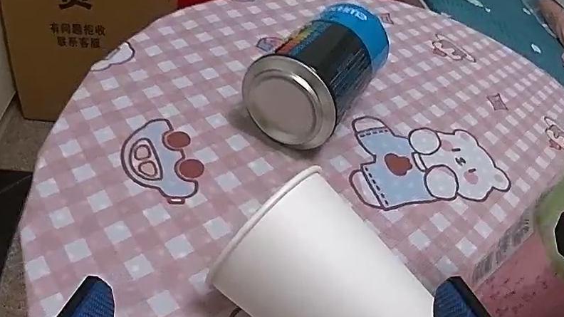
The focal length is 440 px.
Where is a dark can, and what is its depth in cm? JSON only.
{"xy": [298, 89], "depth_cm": 24.6}
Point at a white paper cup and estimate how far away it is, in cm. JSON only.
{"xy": [306, 266], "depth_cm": 15.8}
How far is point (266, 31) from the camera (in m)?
0.383
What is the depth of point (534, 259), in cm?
14.6
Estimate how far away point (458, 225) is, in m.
0.264
